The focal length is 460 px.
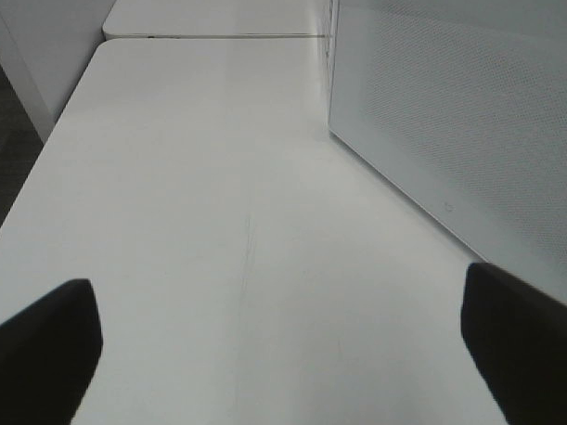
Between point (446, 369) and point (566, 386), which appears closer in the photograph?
point (566, 386)

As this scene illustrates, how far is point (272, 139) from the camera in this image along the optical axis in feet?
1.82

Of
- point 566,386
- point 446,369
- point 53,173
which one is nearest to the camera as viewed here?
point 566,386

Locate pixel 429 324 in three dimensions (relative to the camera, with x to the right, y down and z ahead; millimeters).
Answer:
(124, 95, 397)

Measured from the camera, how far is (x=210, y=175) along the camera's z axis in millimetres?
517

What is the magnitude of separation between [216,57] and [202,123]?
155mm

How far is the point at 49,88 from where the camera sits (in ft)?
1.90

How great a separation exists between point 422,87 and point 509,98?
0.08 metres

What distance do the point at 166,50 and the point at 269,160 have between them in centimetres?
29.2

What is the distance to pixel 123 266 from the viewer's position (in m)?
0.44

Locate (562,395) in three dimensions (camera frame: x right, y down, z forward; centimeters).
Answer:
(5.1, 3.3, 8.5)

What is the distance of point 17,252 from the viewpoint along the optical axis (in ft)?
1.49

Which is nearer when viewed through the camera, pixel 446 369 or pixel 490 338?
pixel 490 338

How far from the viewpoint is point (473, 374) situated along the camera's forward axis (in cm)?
36.9

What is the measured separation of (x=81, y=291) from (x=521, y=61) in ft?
1.01

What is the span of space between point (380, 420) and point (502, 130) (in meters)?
0.23

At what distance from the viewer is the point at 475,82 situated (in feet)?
1.12

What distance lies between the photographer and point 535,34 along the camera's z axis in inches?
11.29

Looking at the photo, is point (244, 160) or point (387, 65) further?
point (244, 160)

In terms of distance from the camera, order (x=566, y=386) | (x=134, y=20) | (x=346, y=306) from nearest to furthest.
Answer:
(x=566, y=386) < (x=346, y=306) < (x=134, y=20)

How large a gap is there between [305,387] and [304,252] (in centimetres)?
12.6

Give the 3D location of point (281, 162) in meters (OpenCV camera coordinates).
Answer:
(-0.002, -0.058, 0.528)

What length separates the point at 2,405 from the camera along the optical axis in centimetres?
8.3
